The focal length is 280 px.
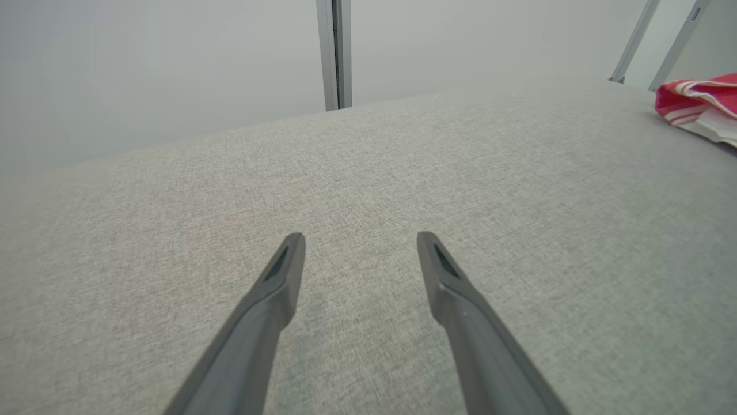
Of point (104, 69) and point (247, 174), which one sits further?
point (104, 69)

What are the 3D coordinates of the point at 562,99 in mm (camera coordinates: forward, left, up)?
(358, -249, 156)

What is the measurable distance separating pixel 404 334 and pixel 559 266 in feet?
0.298

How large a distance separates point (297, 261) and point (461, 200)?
0.405 feet

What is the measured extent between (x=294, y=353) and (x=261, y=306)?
0.048m

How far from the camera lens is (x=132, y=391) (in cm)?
9.9

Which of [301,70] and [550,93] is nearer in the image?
[550,93]

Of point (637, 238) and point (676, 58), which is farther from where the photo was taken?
point (676, 58)

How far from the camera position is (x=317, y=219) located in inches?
6.56

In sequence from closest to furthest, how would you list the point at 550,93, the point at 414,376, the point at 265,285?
the point at 265,285 → the point at 414,376 → the point at 550,93

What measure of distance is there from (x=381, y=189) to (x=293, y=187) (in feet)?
0.197

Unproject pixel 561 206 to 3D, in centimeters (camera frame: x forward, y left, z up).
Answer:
(18.0, -12.4, 0.9)

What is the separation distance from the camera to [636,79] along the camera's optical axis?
0.860 metres

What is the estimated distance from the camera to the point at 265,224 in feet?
0.539

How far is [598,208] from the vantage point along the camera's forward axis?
0.598 feet

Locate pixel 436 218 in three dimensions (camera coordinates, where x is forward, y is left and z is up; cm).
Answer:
(16.7, -4.0, 0.1)

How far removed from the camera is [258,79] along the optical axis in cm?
52.6

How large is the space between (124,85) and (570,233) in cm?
62.5

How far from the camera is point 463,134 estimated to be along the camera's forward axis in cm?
25.5

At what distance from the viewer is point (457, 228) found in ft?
0.530

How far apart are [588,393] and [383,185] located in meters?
0.146

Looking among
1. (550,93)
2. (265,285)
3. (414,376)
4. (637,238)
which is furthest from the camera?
(550,93)

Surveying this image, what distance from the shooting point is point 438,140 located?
244 millimetres
